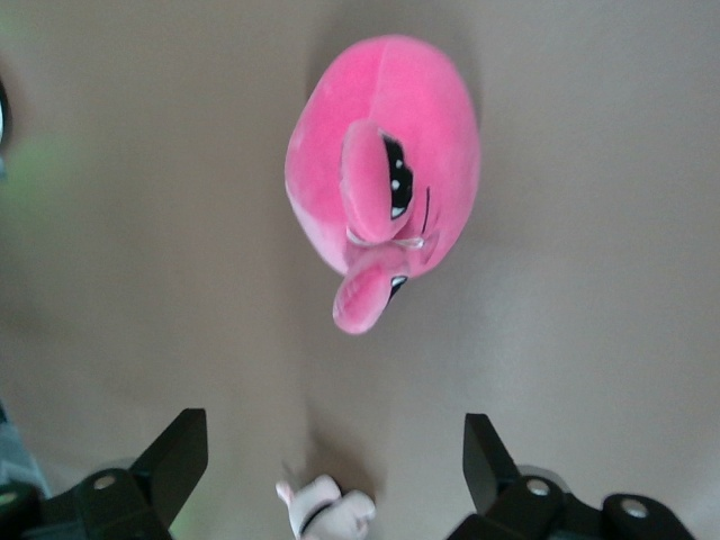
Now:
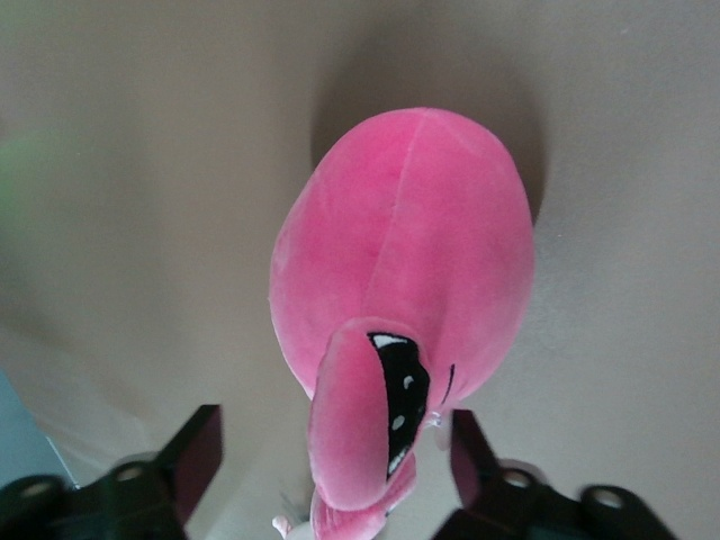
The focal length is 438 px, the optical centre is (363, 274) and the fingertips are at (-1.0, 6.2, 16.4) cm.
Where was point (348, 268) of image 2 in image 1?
[351, 119]
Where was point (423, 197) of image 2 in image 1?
[397, 75]
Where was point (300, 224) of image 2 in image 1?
[312, 109]
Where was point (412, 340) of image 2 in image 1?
[401, 148]
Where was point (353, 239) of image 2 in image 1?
[353, 103]
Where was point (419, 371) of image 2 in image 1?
[405, 164]
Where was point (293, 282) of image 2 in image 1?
[309, 147]
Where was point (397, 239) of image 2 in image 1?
[382, 98]
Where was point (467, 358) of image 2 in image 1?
[437, 185]
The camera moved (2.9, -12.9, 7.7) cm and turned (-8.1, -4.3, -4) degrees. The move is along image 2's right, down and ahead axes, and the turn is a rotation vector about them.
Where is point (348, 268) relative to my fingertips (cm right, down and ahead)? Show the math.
Match in image 1: (351, 119)
Lens distortion: small
Without the rotation = (351, 119) rotated by (8.1, 4.3, 4) degrees = (398, 45)
Disparity in y = 45 − 268 = -223 px
Pixels from centre = 45 − 274 = -229 px
Depth = (focal length × move down − pixels from centre × move ahead) / disparity = (438 × (-12.9) − (-229) × 7.7) / (-223) = (-5650.2 − (-1763.3)) / (-223) = -3886.9 / (-223) = 17.4 cm
Right of the camera = (x − centre x) × depth / focal length = (348 − 363) × 17.4 / 438 = -0.6 cm
Down from the camera = (y − centre y) × depth / focal length = (268 − 274) × 17.4 / 438 = -0.2 cm
From the fingertips = (right, down, depth) − fingertips = (-0.6, -0.2, 17.4) − (-1.0, 6.2, 16.4) = (0.4, -6.4, 1.0) cm
Between the fingers? no
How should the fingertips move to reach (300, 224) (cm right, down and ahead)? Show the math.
Match in image 1: (312, 109)
Lens distortion: small
Without the rotation = (312, 109) rotated by (8.1, 4.3, 4) degrees = (357, 33)
Disparity in y = 33 − 224 = -191 px
Pixels from centre = 33 − 274 = -241 px
Depth = (focal length × move down − pixels from centre × move ahead) / disparity = (438 × (-12.9) − (-241) × 7.7) / (-191) = (-5650.2 − (-1855.7)) / (-191) = -3794.5 / (-191) = 19.9 cm
Right of the camera = (x − centre x) × depth / focal length = (300 − 363) × 19.9 / 438 = -2.9 cm
Down from the camera = (y − centre y) × depth / focal length = (224 − 274) × 19.9 / 438 = -2.3 cm
From the fingertips = (right, down, depth) − fingertips = (-2.9, -2.3, 19.9) − (-1.0, 6.2, 16.4) = (-1.9, -8.5, 3.5) cm
Between the fingers? no
